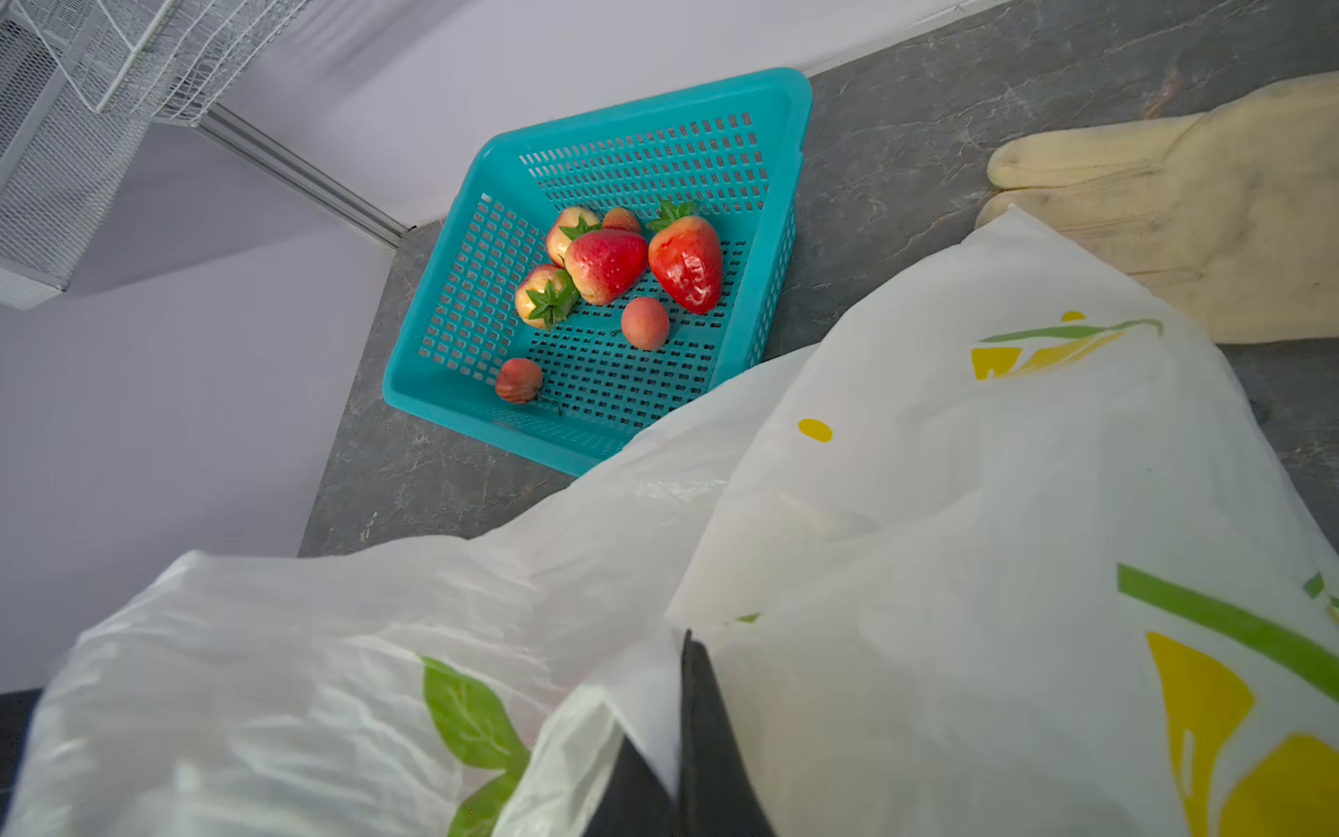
<question>Does the beige glove fail to be farther from the lens than the strawberry at 685,257?</question>
<answer>Yes</answer>
<question>Suppose a calibration error shifted a marker from the strawberry at 685,257 to the beige glove. In which direction is the shift, right or left?</question>
<answer>Right</answer>
<question>If the aim is to nudge the strawberry at 685,257 so it ends up nearer the beige glove, should the gripper contact the strawberry at 685,257 on its left or right side from the camera's perspective?</question>
<answer>Left</answer>
<question>If the camera may only move in a straight line, which of the strawberry at 685,257 or the beige glove is the longer trip to bump?</question>
<answer>The strawberry</answer>
